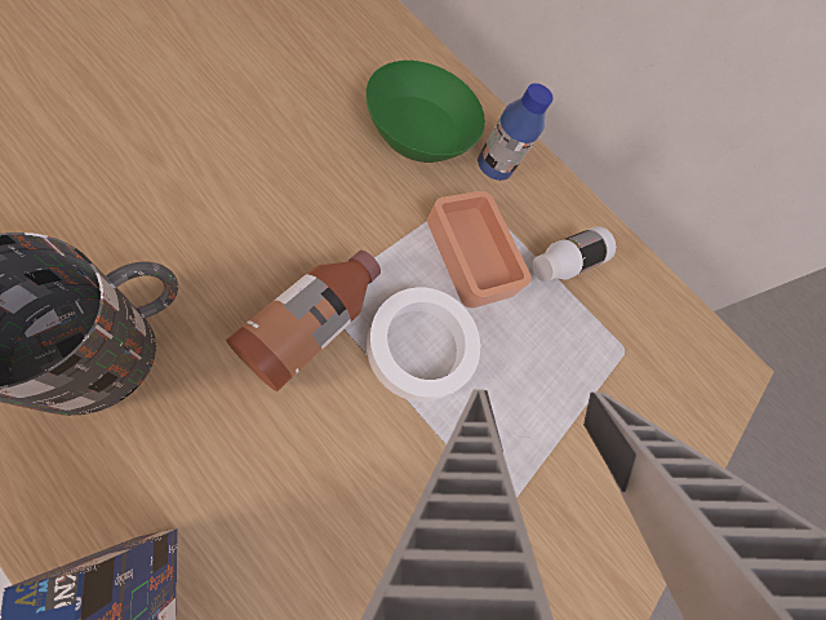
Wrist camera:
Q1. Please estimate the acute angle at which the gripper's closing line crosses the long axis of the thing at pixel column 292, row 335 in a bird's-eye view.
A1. 51 deg

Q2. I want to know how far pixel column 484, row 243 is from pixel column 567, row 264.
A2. 4 in

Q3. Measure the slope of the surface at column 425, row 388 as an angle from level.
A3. 0 deg

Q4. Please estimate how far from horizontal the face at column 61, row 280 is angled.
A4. 89 deg

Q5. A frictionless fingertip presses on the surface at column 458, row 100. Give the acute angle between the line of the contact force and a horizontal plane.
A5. 31 deg

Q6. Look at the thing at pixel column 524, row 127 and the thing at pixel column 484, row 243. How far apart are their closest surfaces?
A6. 2 in

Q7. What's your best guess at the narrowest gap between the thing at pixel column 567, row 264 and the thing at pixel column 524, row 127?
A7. 4 in

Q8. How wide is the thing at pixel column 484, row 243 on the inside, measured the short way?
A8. 2 in

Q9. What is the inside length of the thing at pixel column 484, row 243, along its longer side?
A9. 4 in

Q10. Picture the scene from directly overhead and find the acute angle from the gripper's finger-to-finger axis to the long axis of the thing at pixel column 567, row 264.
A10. 29 deg

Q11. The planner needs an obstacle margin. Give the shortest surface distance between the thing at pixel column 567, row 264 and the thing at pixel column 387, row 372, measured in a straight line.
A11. 4 in

